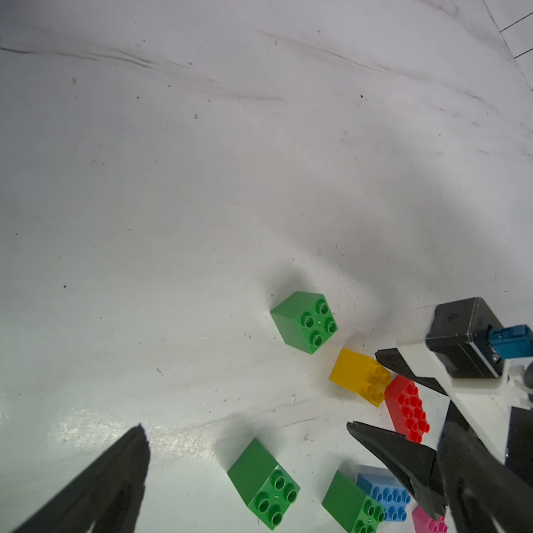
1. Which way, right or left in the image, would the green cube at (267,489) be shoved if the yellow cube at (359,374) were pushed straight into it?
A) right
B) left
B)
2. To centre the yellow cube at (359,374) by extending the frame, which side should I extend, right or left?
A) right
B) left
A)
